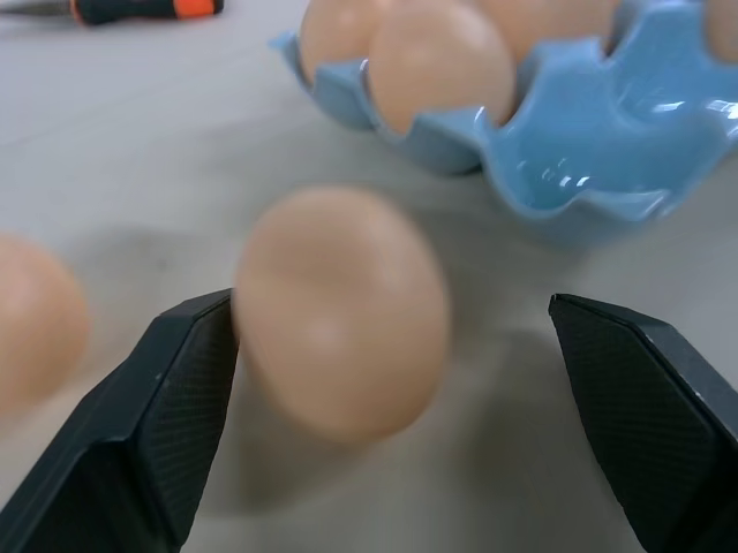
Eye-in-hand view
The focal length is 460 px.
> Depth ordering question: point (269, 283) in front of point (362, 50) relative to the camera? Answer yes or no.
Yes.
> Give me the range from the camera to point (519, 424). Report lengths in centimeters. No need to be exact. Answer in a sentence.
The camera is separated from point (519, 424) by 9 cm.
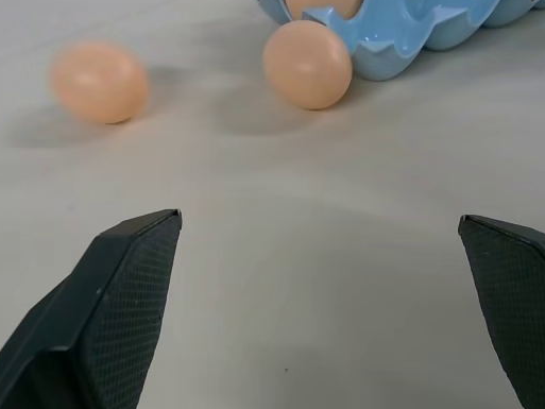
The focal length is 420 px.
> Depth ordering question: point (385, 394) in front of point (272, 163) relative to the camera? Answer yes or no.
Yes.
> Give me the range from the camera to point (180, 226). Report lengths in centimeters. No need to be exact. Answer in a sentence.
The camera is separated from point (180, 226) by 10 cm.
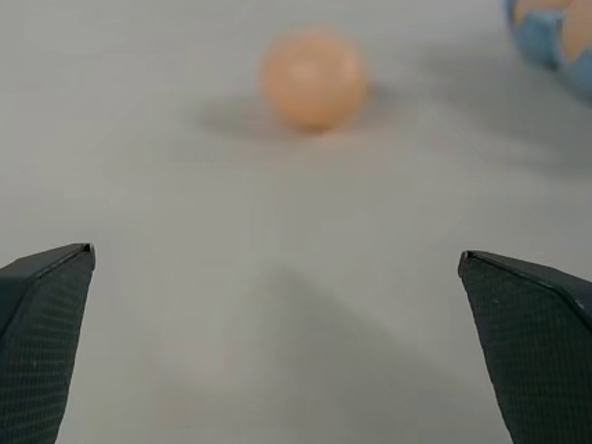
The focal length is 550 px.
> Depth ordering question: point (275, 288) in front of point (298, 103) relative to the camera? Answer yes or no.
Yes.
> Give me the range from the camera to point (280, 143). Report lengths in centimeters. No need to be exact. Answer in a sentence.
The camera is separated from point (280, 143) by 24 cm.
